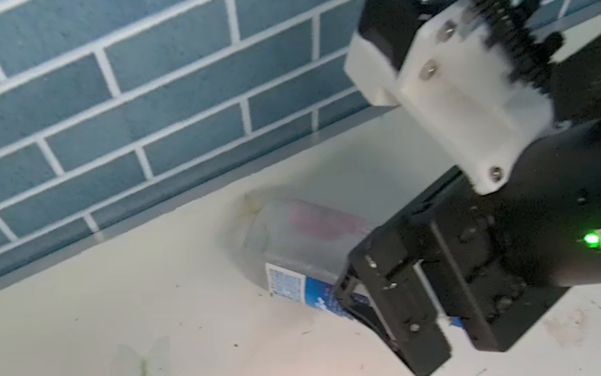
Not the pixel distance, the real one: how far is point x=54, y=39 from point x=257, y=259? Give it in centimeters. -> 19.4 centimetres
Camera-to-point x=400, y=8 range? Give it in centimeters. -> 23.7 centimetres
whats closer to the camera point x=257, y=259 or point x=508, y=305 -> Point x=508, y=305
